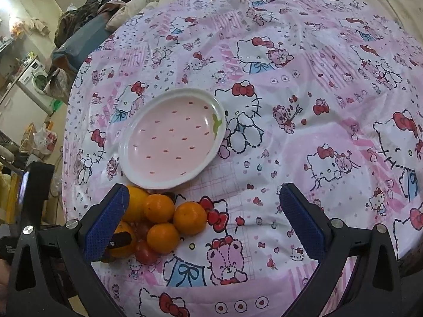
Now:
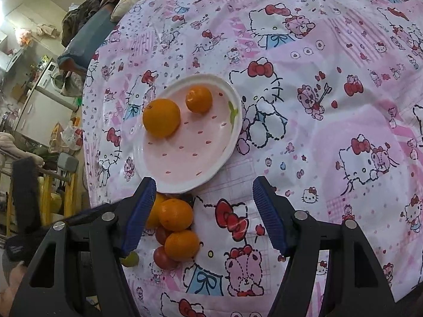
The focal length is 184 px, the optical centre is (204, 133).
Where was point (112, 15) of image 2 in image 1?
[108, 23]
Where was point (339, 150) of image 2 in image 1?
[307, 155]
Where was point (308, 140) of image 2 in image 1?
[281, 148]
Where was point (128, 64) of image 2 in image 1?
[119, 73]
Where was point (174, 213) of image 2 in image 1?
[158, 207]
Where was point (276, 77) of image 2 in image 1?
[256, 97]
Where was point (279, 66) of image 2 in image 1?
[259, 89]
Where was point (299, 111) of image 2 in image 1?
[274, 126]
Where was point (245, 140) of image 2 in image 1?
[225, 147]
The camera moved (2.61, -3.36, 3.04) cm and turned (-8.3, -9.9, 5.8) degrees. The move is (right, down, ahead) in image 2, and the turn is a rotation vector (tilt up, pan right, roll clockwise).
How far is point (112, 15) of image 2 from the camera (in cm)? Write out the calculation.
Match in image 1: (108, 23)
Lens distortion: too large to triangulate
Depth by eye ≈ 65.6 cm
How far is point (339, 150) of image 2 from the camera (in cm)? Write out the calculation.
Match in image 1: (307, 155)
Lens distortion: too large to triangulate
Depth by eye ≈ 15.9 cm
